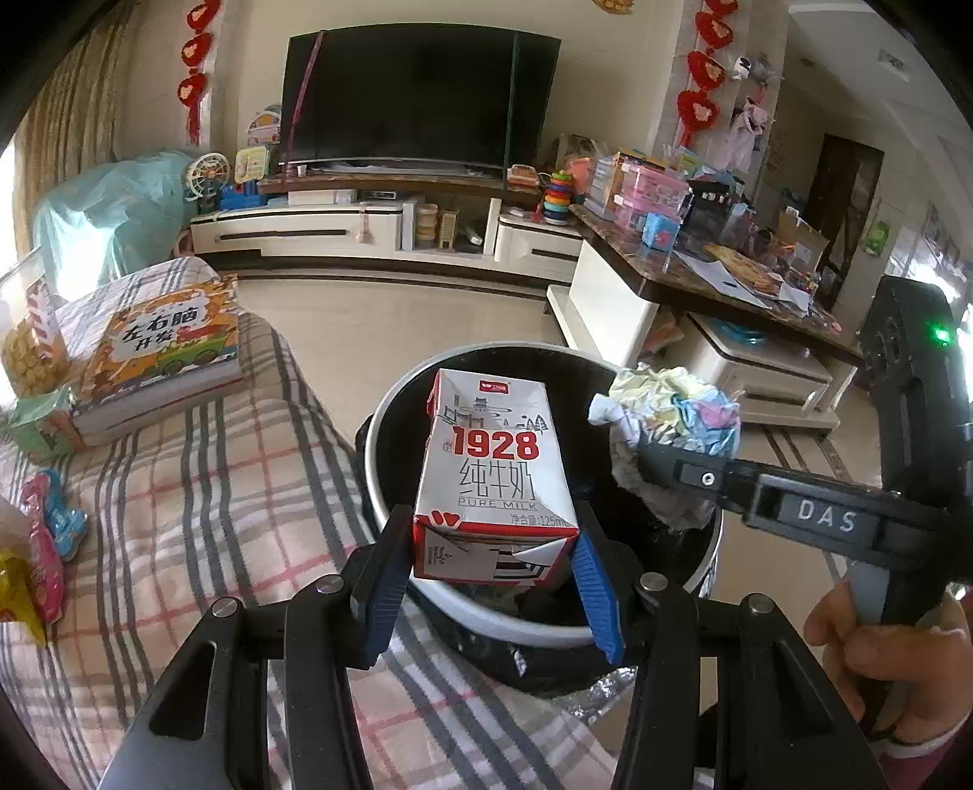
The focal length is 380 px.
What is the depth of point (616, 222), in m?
0.95
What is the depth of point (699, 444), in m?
0.14
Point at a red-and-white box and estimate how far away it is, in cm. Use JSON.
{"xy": [494, 511], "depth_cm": 10.1}
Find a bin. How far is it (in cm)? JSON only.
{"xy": [548, 654], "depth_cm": 12.8}
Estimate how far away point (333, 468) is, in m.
0.19
